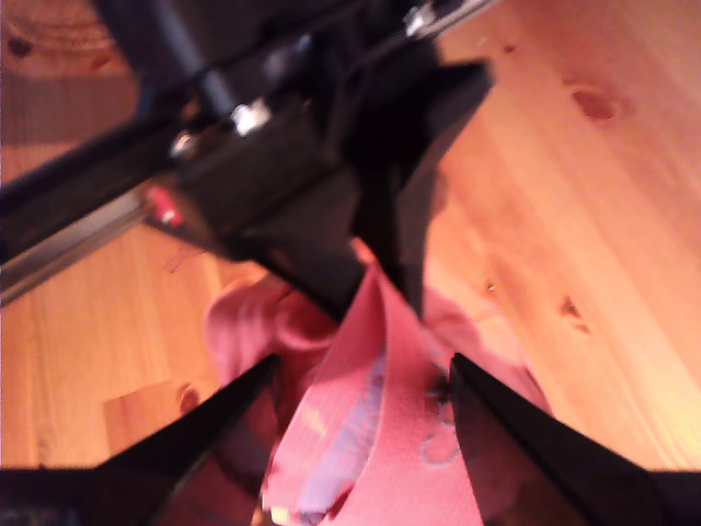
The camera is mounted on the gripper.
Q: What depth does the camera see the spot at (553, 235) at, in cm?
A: Around 37.4 centimeters.
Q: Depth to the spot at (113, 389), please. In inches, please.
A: Around 13.2 inches.
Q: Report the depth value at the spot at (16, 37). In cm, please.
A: Around 47.7 centimeters.
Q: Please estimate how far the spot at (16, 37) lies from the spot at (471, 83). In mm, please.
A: Around 533 millimeters.
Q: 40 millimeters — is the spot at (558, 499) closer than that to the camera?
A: No.
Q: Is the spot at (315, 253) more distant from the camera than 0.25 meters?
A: No.
